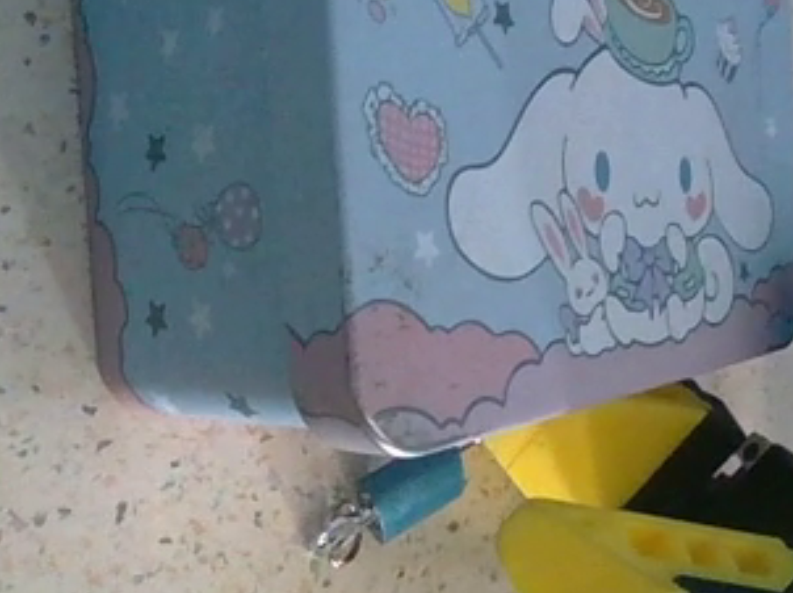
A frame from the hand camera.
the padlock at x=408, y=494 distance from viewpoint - 254 millimetres.
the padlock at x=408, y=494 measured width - 17 millimetres.
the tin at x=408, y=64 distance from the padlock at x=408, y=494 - 126 millimetres.
